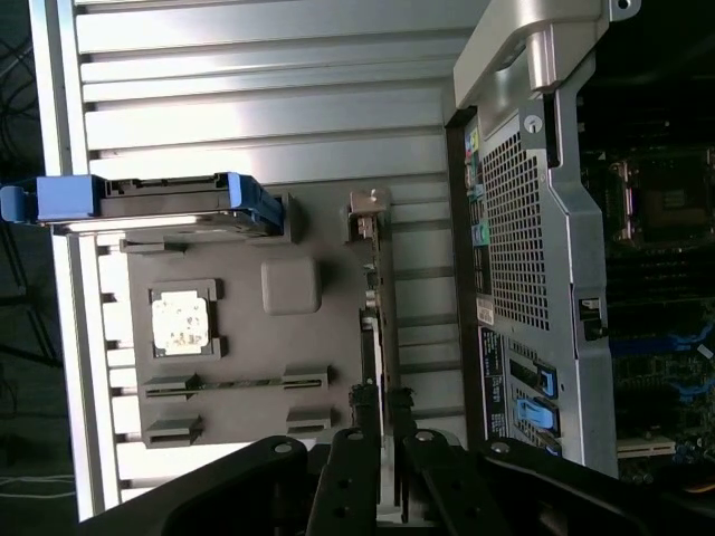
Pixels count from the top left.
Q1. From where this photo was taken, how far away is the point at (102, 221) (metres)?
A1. The camera is 0.210 metres from the point at (102, 221).

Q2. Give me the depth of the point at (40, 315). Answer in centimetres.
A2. It's roughly 116.4 centimetres from the lens.

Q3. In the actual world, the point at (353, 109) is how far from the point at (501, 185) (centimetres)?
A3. Straight line: 14.9 centimetres.

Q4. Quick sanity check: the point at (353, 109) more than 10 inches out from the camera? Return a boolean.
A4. True

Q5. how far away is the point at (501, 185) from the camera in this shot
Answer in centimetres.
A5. Estimated at 28.0 centimetres.

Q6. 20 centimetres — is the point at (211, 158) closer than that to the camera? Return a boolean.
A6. False

